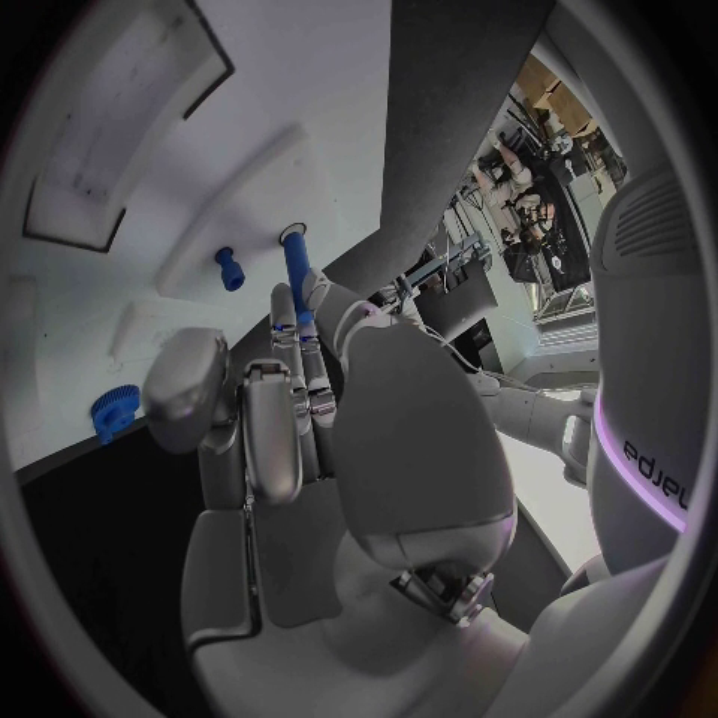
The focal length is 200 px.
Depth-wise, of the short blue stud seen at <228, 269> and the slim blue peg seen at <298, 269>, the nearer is the short blue stud.
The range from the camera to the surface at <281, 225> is 12.0 centimeters.
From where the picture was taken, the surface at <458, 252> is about 121.4 centimeters away.
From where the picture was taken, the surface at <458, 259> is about 131.5 centimeters away.
